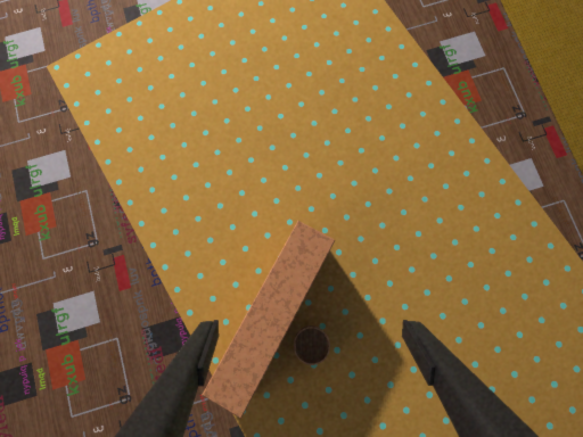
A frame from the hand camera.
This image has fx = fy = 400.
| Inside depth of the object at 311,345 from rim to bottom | 2 centimeters |
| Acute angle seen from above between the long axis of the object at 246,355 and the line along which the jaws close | 61 deg |
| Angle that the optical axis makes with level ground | 79 deg |
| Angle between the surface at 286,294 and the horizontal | 0 deg |
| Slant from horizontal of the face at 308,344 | 0 deg |
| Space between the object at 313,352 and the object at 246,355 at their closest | 1 centimeter |
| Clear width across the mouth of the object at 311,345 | 3 centimeters |
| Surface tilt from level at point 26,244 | 0 deg |
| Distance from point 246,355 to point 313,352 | 8 centimeters |
